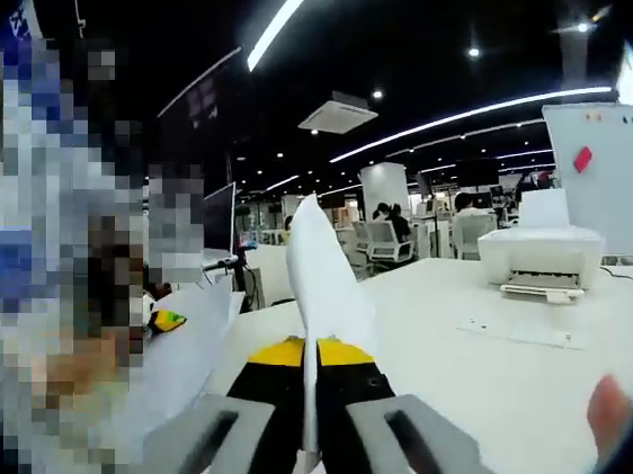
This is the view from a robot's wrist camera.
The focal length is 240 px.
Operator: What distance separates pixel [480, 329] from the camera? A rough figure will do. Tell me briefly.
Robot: Looks like 0.4 metres.
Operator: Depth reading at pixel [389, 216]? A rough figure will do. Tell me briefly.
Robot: Approximately 3.3 metres.
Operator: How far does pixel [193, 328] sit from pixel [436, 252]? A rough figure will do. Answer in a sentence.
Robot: The distance is about 3.8 metres.
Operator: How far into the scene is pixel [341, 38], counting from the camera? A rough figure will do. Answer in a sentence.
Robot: It's roughly 1.9 metres from the lens.
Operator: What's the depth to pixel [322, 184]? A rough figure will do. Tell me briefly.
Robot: Close to 5.3 metres.
